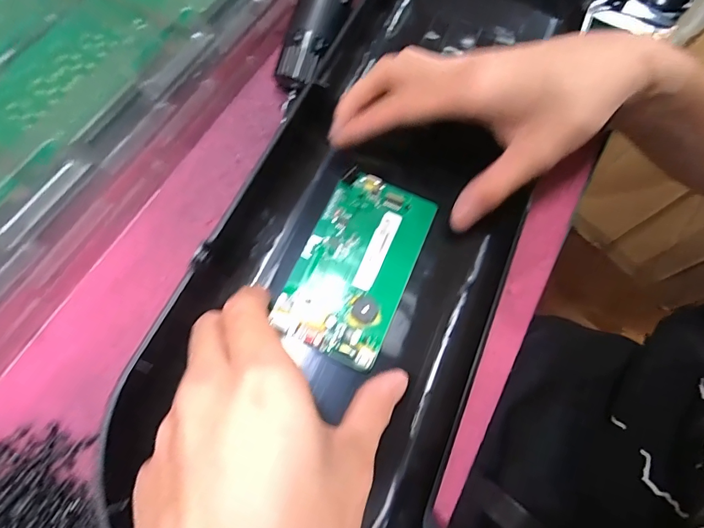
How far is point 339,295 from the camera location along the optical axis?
9.31 inches

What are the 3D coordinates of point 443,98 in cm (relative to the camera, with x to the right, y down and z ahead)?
(4.8, -8.7, 23.1)

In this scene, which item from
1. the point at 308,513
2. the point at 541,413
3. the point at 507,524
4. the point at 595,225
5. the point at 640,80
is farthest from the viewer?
the point at 595,225

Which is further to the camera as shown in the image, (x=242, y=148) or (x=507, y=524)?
(x=507, y=524)

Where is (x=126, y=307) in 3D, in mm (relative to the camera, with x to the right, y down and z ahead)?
(-120, 23, 233)

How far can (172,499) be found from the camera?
13.7 centimetres

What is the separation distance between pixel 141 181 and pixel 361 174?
12.9 centimetres

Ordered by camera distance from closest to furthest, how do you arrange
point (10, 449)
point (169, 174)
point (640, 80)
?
point (10, 449) → point (640, 80) → point (169, 174)

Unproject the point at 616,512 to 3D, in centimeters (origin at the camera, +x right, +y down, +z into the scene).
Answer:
(20.0, 18.8, 33.1)

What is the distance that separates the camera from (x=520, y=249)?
0.27 metres

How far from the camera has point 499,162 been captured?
0.784 ft

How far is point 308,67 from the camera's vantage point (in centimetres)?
27.4

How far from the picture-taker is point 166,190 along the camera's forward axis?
265 millimetres

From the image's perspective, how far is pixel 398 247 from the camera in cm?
25.2

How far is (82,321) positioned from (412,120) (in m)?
0.20

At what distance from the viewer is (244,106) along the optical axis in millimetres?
292

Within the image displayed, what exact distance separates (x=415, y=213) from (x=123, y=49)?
7.45 inches

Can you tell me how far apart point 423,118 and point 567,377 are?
1.003 feet

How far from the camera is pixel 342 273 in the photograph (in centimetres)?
24.2

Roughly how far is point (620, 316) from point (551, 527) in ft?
1.90

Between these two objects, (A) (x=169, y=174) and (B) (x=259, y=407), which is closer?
(B) (x=259, y=407)

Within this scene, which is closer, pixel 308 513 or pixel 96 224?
pixel 308 513

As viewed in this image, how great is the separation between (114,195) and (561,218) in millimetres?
265
